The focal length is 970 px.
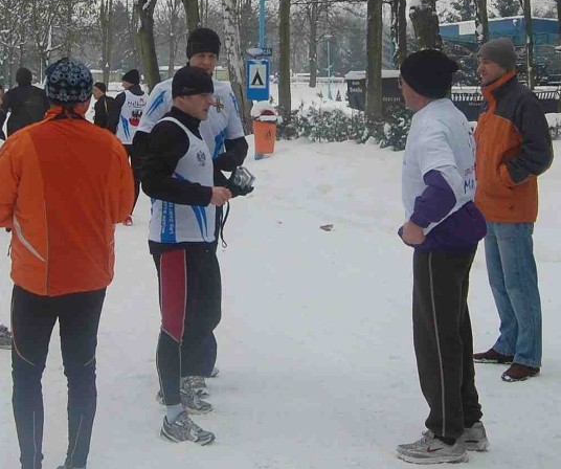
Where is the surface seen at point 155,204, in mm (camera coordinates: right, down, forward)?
(-662, -158, 5090)

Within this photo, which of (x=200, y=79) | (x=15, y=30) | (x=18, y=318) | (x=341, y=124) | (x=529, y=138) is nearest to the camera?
(x=18, y=318)

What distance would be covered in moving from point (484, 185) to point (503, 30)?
42.9 m

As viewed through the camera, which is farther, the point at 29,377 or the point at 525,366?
the point at 525,366

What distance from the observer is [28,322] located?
408cm

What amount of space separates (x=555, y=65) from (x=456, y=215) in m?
39.0

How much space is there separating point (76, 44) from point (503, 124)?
46.5 metres

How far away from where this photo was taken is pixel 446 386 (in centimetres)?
463

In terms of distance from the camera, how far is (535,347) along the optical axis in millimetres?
5946

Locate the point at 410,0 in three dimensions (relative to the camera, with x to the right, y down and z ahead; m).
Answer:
(2.03, -3.66, 15.16)

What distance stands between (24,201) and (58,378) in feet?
7.16

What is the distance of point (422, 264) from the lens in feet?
15.0

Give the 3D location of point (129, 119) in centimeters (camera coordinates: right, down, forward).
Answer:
(-179, -135, 1131)

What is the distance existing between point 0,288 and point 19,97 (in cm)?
389

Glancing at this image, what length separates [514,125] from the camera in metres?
5.75

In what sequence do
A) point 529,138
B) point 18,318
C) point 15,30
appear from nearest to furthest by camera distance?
point 18,318, point 529,138, point 15,30

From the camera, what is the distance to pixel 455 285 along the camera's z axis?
15.0 feet

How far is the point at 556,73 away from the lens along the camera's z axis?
40056 mm

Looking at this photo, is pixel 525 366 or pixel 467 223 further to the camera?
pixel 525 366

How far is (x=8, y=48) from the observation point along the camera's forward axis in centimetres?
4997

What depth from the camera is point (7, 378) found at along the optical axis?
19.6 feet

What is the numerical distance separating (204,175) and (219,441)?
136 centimetres

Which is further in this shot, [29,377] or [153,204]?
[153,204]
